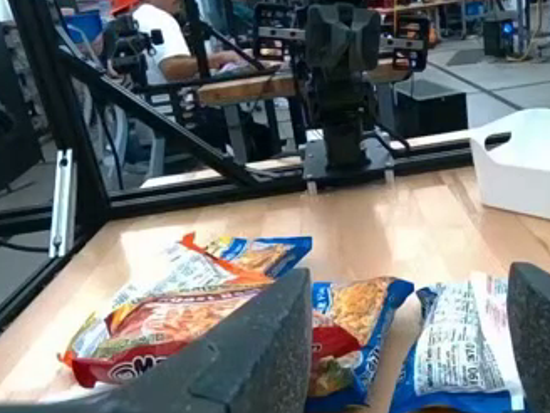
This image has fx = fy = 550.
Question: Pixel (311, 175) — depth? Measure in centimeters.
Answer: 74.4

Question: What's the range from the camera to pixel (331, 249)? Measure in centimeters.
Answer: 56.6

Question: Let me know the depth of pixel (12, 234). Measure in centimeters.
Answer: 75.5

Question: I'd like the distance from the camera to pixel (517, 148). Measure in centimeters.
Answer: 64.0

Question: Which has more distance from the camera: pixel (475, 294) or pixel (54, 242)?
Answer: pixel (54, 242)

